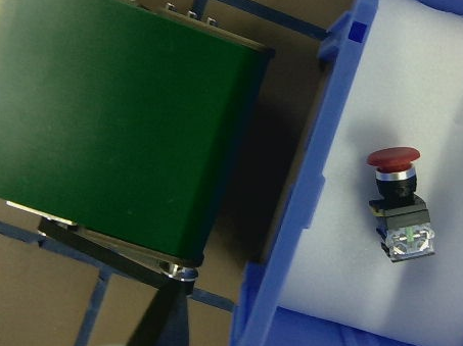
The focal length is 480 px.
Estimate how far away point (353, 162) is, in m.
0.370
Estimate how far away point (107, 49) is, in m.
0.312
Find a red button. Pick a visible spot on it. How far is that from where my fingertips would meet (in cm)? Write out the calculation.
Where the fingertips would meet: at (328, 290), depth ≈ 16.0 cm
Red button: at (397, 159), depth ≈ 33.5 cm
Forward = object depth − fingertip depth = 33.5 − 16.0 = 17.5 cm
Right of the fingertips ≈ 6.1 cm
Down from the fingertips ≈ -2.9 cm
Distance = √(forward² + right² + down²) = √(17.5² + 6.1² + (-2.9)²) = 18.8 cm
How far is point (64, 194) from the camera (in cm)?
31.6
